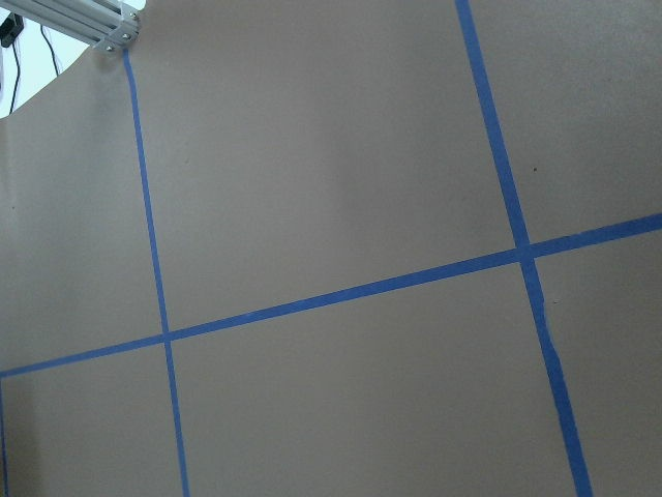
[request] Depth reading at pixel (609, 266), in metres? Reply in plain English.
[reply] Maybe 0.318m.
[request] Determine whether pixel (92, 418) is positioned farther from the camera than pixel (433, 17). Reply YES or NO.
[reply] YES
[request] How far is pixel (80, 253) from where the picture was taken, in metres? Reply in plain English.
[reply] Roughly 0.639m.
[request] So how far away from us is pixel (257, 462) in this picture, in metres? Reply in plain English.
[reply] About 0.465m from the camera.
